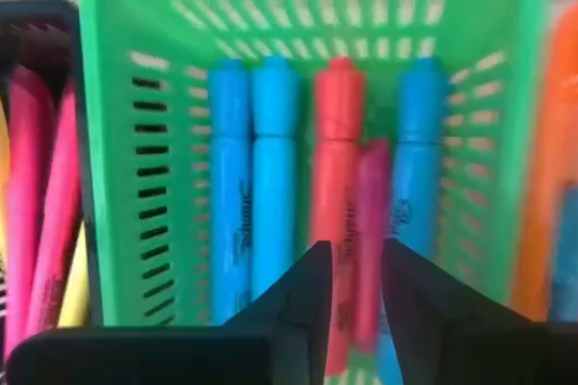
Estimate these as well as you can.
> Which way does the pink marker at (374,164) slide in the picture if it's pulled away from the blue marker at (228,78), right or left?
Right
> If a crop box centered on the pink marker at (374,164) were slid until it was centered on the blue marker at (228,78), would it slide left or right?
Left
